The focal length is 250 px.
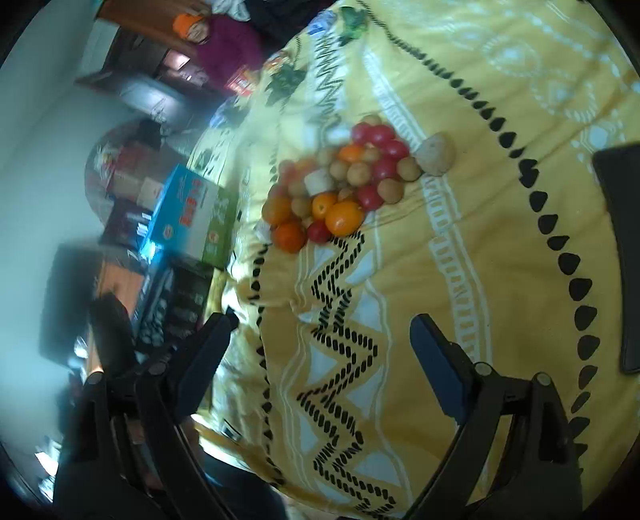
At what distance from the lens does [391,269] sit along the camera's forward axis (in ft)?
0.64

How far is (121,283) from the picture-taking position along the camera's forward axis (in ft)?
3.79

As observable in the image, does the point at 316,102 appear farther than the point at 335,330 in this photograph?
Yes

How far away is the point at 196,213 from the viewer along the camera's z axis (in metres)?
0.40

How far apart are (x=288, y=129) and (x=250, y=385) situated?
1.398 feet

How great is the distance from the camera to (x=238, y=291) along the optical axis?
330mm

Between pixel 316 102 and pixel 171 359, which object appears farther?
pixel 316 102

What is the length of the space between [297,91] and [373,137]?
387 mm

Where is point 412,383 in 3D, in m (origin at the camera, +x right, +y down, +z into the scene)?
(0.068, 0.090, 0.147)

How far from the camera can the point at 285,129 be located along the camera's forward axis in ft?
1.40

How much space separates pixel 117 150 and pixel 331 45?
1844mm

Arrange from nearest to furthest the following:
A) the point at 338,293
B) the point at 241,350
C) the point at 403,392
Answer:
the point at 403,392 → the point at 338,293 → the point at 241,350

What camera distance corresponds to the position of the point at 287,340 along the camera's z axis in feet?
0.81

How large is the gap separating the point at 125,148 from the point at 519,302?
2244mm

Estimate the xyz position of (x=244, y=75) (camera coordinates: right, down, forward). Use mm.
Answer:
(-281, -705, 743)

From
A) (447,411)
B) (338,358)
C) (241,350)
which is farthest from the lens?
(241,350)

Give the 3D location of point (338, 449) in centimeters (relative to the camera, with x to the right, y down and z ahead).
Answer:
(1.7, 14.8, 14.5)

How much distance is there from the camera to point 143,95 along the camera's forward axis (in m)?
1.64

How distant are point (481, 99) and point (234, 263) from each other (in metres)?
0.39

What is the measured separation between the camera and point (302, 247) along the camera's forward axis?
0.30 metres

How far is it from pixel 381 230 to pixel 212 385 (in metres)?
0.32

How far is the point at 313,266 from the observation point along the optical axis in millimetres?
266

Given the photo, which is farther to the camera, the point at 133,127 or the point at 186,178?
the point at 133,127
